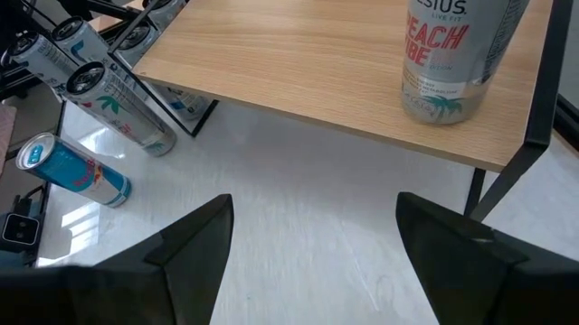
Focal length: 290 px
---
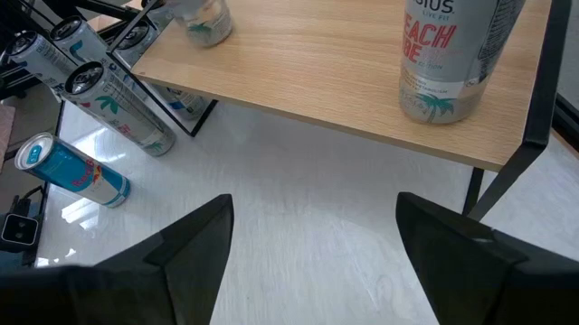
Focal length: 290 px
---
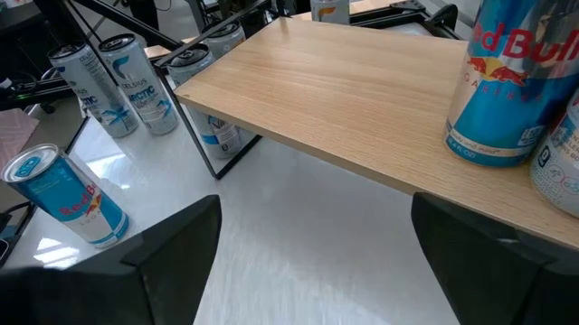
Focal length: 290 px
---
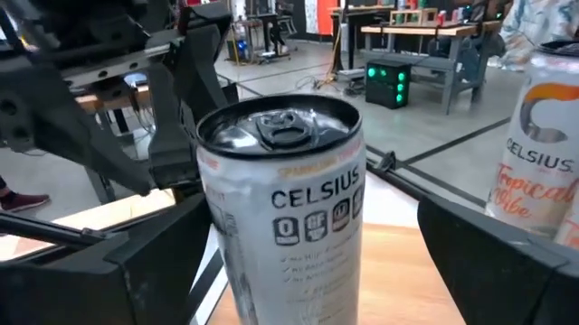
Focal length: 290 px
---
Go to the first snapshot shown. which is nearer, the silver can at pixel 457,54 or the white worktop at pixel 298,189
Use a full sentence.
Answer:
Measured from the camera, the closer of the silver can at pixel 457,54 and the white worktop at pixel 298,189 is the silver can.
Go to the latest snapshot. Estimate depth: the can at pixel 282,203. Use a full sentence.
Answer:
The distance between the lens and the can at pixel 282,203 is 0.078 metres.
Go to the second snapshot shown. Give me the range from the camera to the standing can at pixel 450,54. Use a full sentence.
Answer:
From the lens, the standing can at pixel 450,54 is about 0.162 metres away.
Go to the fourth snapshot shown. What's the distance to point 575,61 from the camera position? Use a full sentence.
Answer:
By my estimate, point 575,61 is 0.140 metres from the camera.
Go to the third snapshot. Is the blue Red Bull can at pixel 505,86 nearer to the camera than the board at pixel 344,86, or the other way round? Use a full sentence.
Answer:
Comparing the board at pixel 344,86 and the blue Red Bull can at pixel 505,86, the smaller distance from the camera belongs to the blue Red Bull can.
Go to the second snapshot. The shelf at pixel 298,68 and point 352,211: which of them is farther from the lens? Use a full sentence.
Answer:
Ranking the shelf at pixel 298,68 and point 352,211 by depth, the farther comes out as point 352,211.
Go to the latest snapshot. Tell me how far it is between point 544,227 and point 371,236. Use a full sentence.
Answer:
The distance separating point 544,227 and point 371,236 is roughly 0.121 metres.
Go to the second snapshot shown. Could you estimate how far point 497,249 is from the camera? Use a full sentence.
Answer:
The camera is separated from point 497,249 by 0.064 metres.
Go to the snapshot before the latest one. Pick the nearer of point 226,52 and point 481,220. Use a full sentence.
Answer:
For point 226,52 versus point 481,220, closer to the camera is point 481,220.
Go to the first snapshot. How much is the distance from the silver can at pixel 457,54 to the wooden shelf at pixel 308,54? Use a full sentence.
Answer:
The vector from the silver can at pixel 457,54 to the wooden shelf at pixel 308,54 has a length of 0.158 metres.
